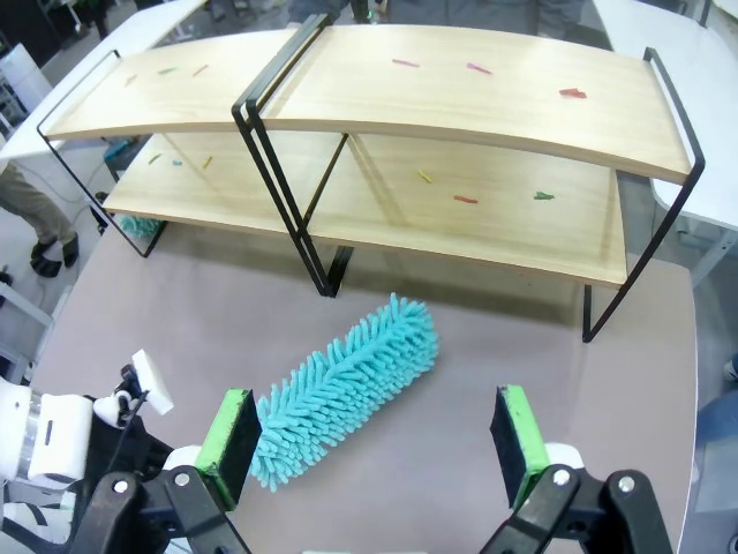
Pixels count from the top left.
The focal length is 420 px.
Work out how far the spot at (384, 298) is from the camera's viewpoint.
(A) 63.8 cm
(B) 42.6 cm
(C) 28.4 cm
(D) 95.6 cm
A
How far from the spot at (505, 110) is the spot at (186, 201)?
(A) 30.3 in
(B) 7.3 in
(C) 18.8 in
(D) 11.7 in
C
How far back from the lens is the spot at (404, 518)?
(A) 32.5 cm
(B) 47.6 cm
B
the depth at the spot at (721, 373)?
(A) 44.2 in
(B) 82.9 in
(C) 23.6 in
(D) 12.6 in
A
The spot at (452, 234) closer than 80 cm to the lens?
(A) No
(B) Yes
B
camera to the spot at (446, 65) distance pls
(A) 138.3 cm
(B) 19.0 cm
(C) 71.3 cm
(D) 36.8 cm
D
